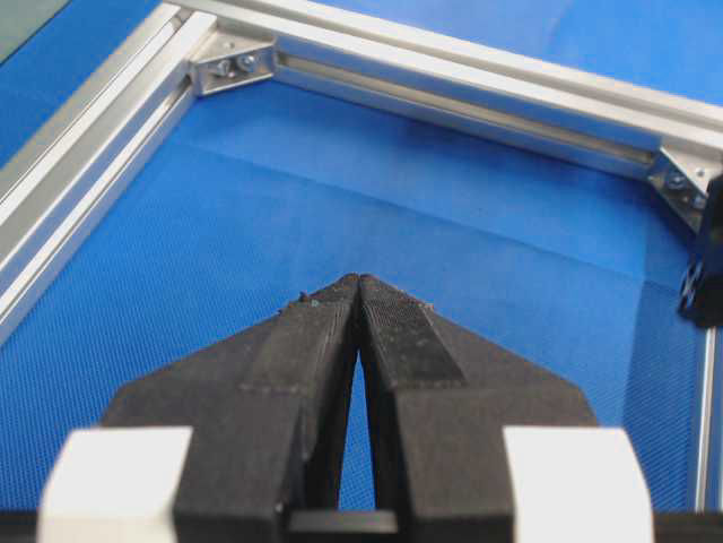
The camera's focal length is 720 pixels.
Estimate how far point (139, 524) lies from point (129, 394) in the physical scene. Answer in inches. 0.7
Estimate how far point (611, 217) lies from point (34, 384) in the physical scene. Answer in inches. 9.4
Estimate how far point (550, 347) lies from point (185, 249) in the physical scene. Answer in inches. 5.7
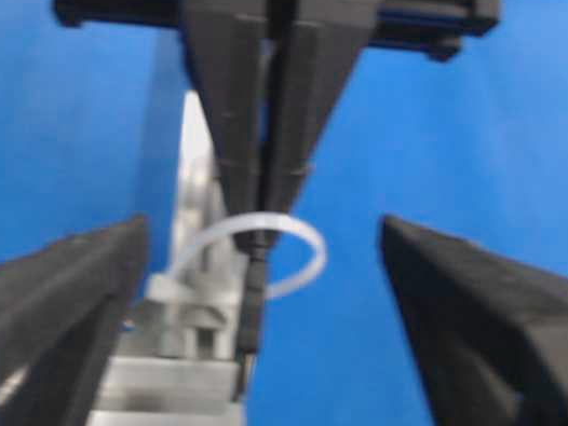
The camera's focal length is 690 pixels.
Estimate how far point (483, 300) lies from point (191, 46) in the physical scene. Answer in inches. 5.1
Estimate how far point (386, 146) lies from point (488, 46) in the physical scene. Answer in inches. 4.1
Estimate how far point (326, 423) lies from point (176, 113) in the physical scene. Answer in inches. 6.4
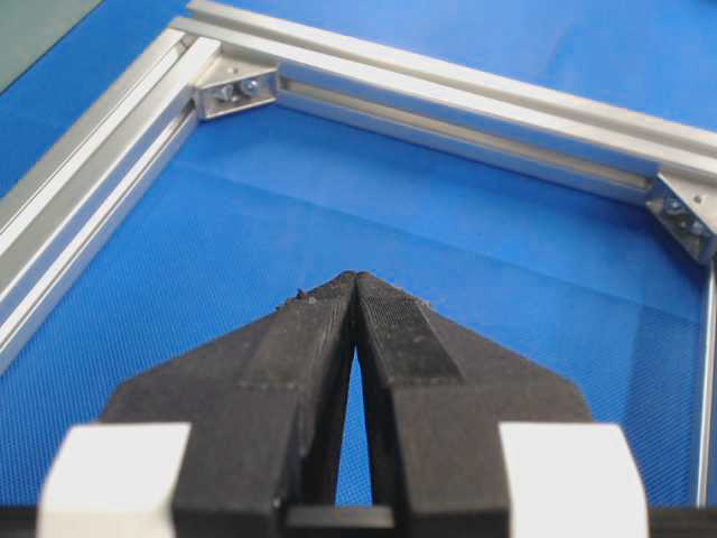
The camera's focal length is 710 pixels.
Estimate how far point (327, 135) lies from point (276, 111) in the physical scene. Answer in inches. 1.2
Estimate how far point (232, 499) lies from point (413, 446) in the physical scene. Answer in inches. 0.7
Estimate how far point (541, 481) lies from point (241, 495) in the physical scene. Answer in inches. 1.0
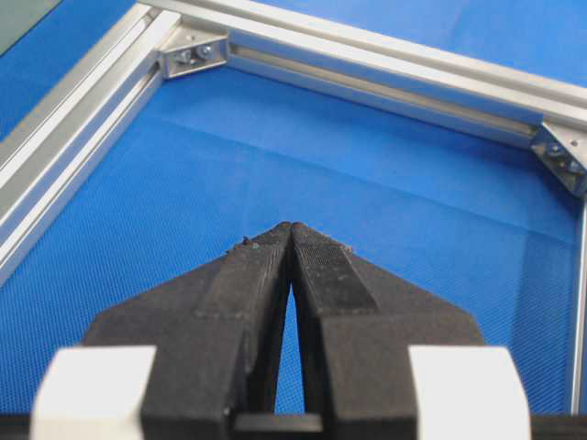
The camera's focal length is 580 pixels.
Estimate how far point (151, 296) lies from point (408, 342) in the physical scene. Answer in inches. 1.5
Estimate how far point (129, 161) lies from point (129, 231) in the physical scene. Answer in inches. 1.8
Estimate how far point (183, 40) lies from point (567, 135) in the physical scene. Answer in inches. 8.5
